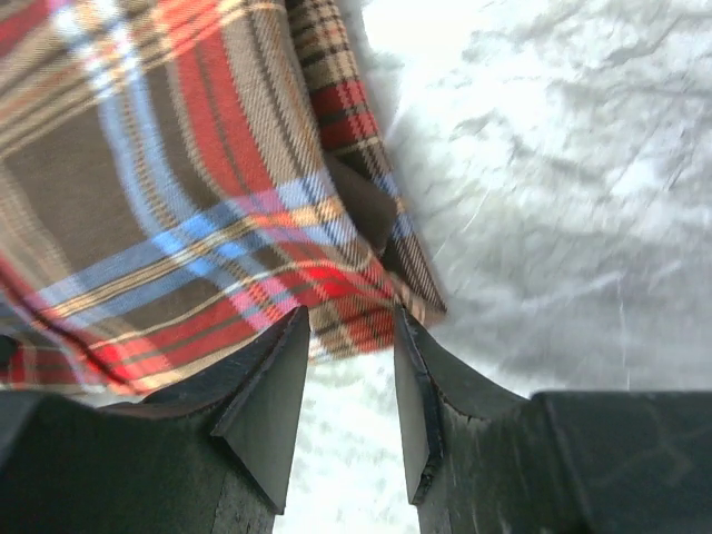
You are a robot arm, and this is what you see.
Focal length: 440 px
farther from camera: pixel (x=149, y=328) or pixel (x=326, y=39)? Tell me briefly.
I think pixel (x=149, y=328).
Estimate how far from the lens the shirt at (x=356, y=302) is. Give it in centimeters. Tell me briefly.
About 15.1 cm.
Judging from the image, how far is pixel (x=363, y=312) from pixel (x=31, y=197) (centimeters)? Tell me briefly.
Best guess: 12.0 cm.
